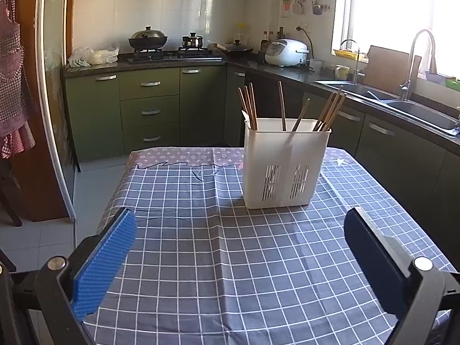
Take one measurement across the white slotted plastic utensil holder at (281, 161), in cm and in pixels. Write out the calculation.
Real size ≈ 14.0 cm
Edge pixels: (243, 160), (322, 160)
Size in the image = 322 - 243 = 79 px
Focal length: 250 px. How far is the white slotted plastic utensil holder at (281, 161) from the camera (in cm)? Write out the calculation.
Depth = focal length × real size / size in the image = 250 × 14.0 / 79 = 44.3 cm
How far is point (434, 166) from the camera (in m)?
0.73
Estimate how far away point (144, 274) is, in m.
0.30
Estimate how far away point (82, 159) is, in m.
1.70
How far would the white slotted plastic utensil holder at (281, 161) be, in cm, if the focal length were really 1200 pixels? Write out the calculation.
Depth = focal length × real size / size in the image = 1200 × 14.0 / 79 = 212.7 cm
